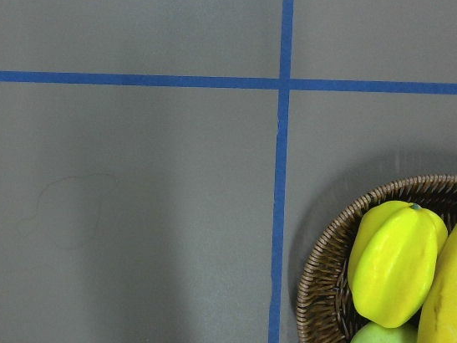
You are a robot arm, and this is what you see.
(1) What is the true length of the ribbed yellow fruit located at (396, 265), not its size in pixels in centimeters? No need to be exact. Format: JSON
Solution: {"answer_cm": 10}
